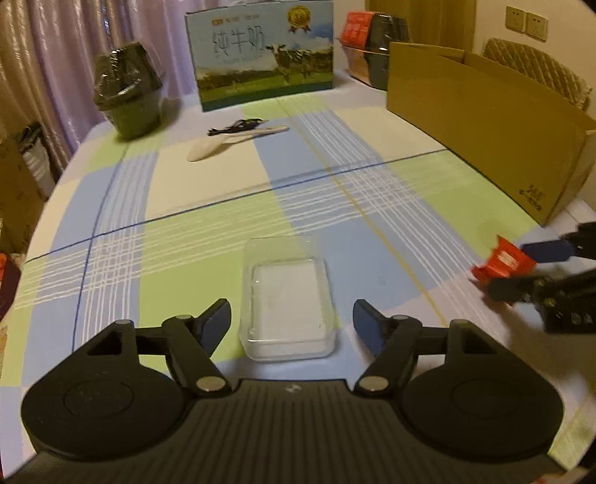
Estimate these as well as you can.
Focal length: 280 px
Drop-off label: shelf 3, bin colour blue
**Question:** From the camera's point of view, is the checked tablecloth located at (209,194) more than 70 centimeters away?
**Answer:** No.

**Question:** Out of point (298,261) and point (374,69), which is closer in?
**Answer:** point (298,261)

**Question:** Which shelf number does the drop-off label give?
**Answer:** The label gives shelf 3.

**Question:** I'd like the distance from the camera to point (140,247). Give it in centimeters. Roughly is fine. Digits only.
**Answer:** 25

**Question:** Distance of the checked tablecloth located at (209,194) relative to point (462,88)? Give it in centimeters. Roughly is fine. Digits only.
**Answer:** 34

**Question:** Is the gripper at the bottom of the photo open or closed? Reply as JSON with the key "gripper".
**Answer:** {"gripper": "open"}

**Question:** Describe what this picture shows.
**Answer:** A black robot gripper faces a clear plastic container on a table with a checked cloth, with cardboard boxes, lidded containers and a white spoon further back and another gripper with a small red item at the right.

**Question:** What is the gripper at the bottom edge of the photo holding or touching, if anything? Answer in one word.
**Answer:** Nothing

